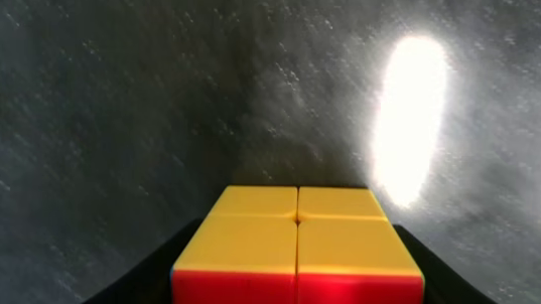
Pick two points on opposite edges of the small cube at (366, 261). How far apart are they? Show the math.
True size ≈ 2.5 cm
Edge pixels: (298, 261), (414, 261)
Size in the image = 414 − 298 = 116 px
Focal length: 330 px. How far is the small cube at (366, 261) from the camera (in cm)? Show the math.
Distance from the camera = focal length × true size ÷ size in the image = 330 × 2.5 ÷ 116 = 7.1 cm
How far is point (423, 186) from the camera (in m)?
0.11
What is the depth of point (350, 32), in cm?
10.5
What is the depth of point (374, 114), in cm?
10.8
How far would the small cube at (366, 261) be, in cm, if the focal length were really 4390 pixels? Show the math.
Distance from the camera = focal length × true size ÷ size in the image = 4390 × 2.5 ÷ 116 = 94.6 cm
